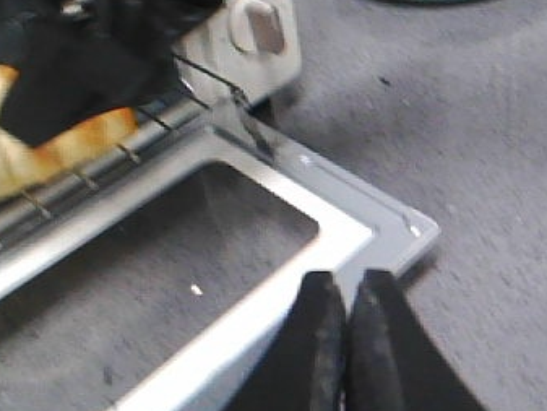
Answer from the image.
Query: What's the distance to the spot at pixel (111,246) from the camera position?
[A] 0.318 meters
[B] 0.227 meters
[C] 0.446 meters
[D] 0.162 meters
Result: C
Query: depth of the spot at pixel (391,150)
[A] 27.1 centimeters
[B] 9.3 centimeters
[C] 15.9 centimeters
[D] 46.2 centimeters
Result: D
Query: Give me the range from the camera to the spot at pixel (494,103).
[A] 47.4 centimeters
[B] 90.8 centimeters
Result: A
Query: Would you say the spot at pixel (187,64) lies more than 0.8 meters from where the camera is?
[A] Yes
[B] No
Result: B
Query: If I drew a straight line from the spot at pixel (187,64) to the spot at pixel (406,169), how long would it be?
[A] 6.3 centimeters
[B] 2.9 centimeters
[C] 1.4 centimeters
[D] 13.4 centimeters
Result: D
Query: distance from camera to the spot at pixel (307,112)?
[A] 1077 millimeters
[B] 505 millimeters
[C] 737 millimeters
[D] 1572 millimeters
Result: B
